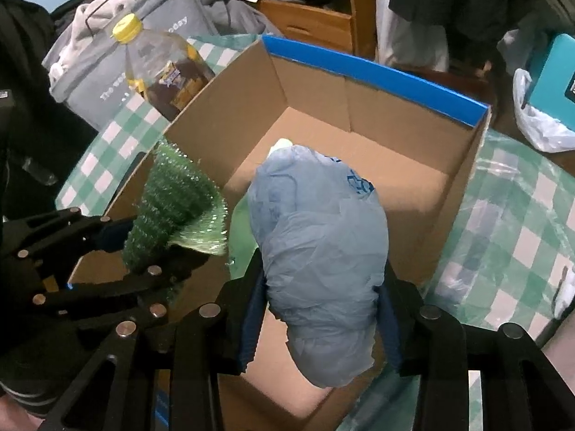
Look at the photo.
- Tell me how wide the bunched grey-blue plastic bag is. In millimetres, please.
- 45 millimetres
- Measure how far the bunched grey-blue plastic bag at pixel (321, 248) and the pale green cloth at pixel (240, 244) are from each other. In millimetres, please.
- 178 millimetres
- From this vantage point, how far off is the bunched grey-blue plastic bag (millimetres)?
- 91 millimetres
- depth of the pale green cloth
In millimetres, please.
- 251 millimetres
